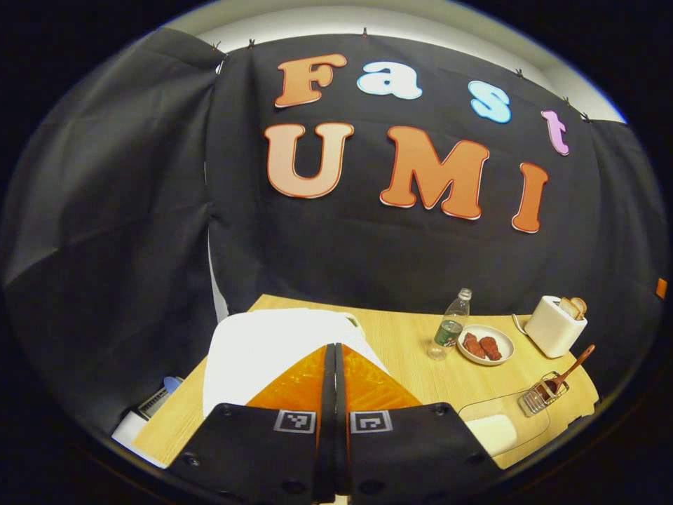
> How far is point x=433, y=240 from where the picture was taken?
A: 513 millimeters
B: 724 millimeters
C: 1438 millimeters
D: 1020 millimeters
B
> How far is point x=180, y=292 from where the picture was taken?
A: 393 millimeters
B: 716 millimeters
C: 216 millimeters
B
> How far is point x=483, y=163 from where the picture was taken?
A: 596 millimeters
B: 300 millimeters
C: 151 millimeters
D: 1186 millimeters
A
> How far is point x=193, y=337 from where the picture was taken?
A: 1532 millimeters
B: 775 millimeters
B
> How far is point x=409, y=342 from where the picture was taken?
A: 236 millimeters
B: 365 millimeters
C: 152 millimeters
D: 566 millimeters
D
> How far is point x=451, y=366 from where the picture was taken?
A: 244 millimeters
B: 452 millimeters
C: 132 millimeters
B
